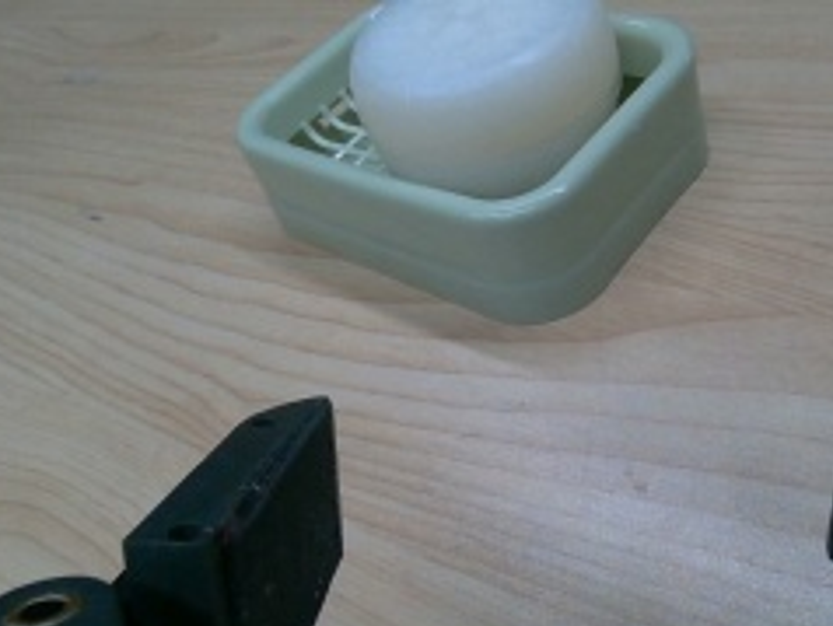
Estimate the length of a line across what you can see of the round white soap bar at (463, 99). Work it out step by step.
Real span ≈ 6.2 cm
Edge pixels: (355, 99), (614, 99)
Apparent span = 614 − 355 = 259 px
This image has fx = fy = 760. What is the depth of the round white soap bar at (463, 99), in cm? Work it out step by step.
Depth = focal length × real span / apparent span = 760 × 6.2 / 259 = 18.2 cm
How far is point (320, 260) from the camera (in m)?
0.229
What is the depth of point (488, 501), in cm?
16.5
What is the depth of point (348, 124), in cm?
24.1
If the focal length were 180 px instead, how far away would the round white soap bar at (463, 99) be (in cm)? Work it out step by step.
Depth = focal length × real span / apparent span = 180 × 6.2 / 259 = 4.3 cm
